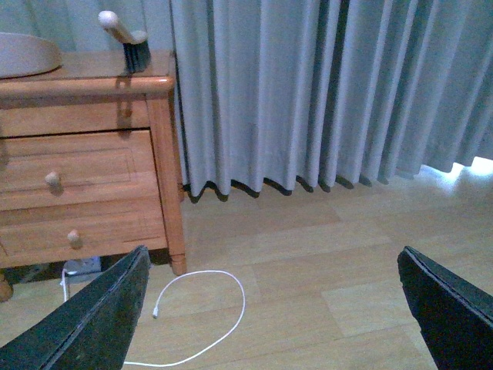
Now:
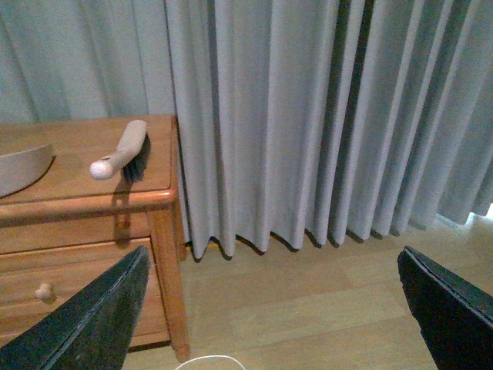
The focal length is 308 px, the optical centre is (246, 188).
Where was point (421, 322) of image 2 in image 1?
on the gripper
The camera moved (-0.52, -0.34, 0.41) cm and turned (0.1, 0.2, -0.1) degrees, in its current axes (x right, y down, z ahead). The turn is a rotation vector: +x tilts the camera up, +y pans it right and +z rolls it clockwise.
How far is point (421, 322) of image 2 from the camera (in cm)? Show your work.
Match in image 1: it moves with the camera, so can't triangulate
Estimated depth ≈ 8.9 cm
